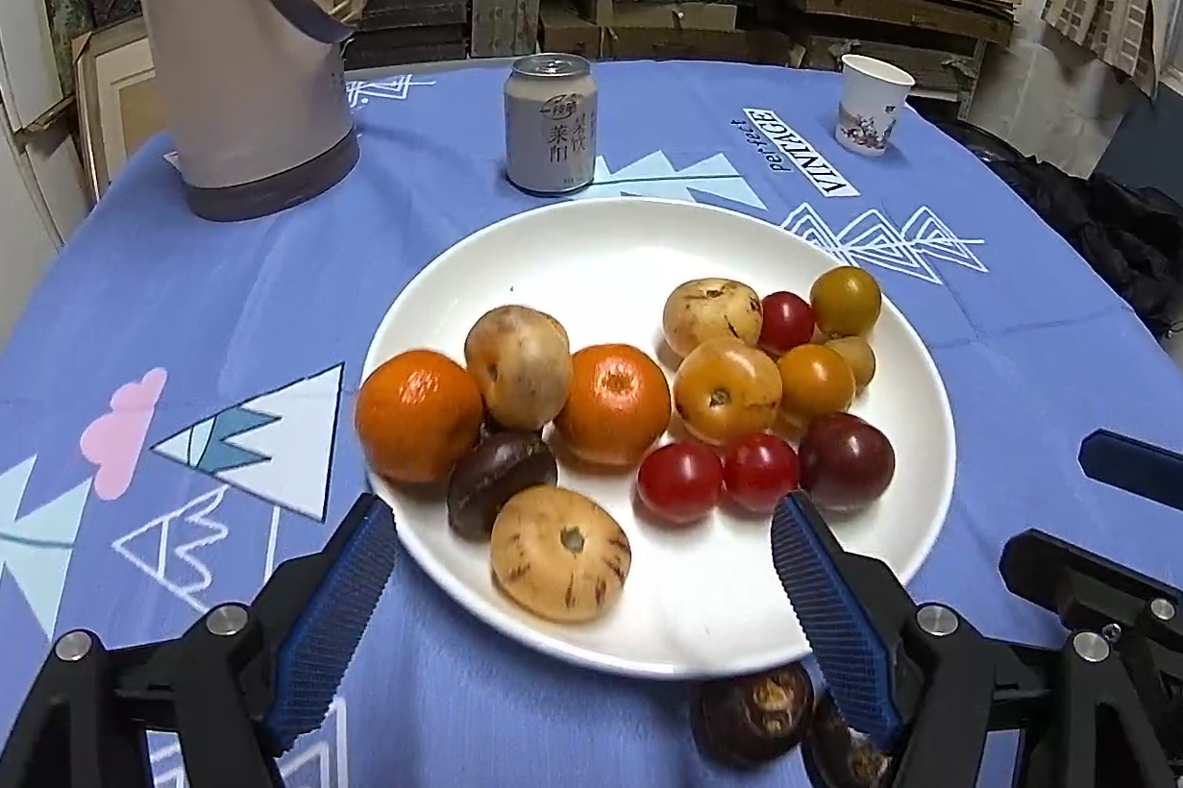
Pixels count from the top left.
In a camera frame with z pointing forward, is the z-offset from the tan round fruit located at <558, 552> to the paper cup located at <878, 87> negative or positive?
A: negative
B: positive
B

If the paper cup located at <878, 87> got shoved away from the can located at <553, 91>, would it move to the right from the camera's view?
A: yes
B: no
A

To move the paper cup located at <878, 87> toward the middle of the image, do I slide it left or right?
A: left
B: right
A

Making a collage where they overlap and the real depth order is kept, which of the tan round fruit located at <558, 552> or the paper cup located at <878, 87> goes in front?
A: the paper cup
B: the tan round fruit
B

